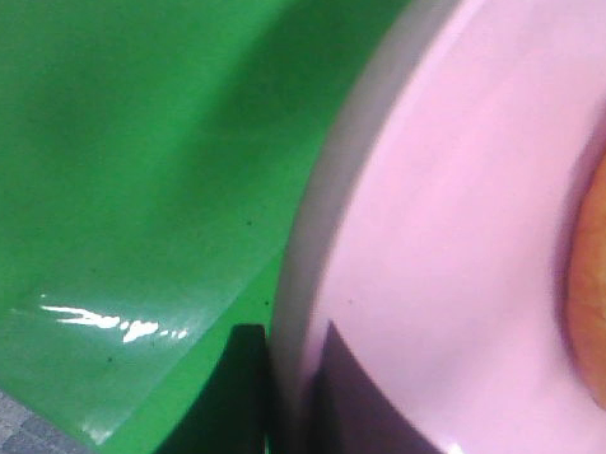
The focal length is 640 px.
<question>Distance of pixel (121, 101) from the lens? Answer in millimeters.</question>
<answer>178 mm.</answer>
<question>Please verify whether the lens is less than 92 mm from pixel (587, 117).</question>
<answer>No.</answer>
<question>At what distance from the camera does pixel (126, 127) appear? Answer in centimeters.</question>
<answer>18.2 cm.</answer>
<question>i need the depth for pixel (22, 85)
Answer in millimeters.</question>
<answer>161 mm.</answer>
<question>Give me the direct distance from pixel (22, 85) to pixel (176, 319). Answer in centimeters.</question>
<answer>9.3 cm.</answer>
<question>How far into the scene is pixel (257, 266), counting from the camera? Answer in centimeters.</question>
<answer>23.1 cm.</answer>
